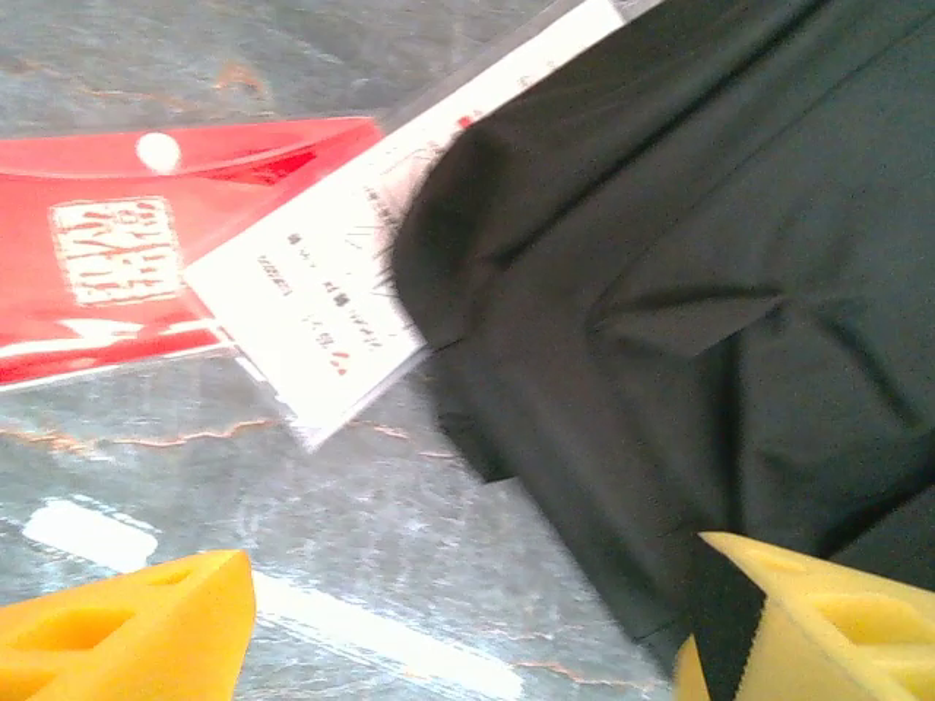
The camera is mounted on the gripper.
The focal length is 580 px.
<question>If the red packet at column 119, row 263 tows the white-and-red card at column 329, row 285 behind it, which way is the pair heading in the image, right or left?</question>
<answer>left</answer>
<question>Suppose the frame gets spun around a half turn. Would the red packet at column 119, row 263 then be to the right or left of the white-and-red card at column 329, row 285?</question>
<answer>right</answer>
